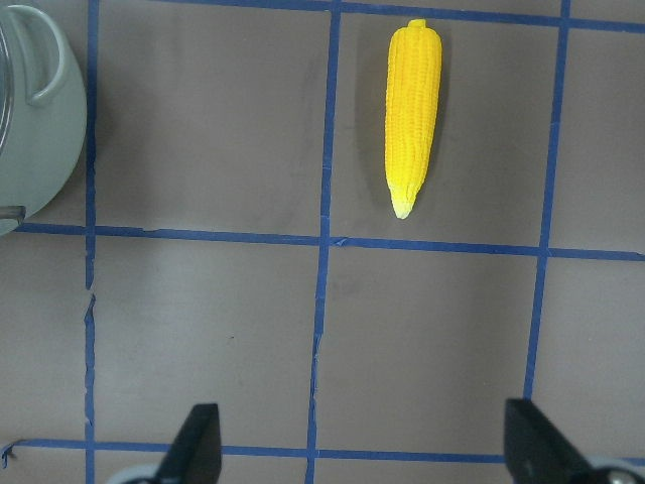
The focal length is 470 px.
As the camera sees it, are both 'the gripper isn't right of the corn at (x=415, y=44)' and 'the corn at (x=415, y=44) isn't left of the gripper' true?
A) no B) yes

B) yes

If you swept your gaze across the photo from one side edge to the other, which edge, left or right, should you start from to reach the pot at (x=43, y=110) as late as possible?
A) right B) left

A) right

